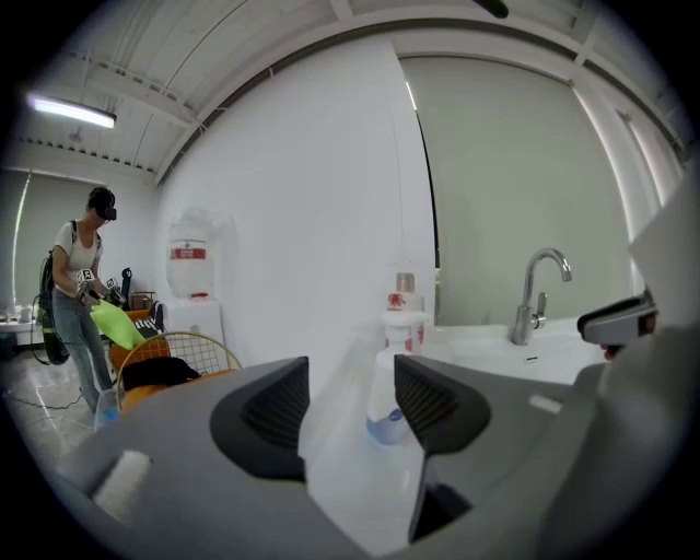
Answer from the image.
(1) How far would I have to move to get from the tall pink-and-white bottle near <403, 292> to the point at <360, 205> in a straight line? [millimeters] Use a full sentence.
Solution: The tall pink-and-white bottle near <403, 292> and the point at <360, 205> sit about 379mm from each other.
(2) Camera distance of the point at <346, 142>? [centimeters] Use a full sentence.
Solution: Relative to the camera, the point at <346, 142> sits at a depth of 54.0cm.
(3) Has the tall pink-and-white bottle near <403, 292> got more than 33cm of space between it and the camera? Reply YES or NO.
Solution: NO
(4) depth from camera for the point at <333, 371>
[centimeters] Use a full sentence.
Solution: Relative to the camera, the point at <333, 371> sits at a depth of 55.7cm.
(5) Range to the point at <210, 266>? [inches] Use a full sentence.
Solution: The point at <210, 266> sits 29.9in from the camera.
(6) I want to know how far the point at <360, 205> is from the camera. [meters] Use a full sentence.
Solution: The z-distance from the camera to the point at <360, 205> is 0.524m.
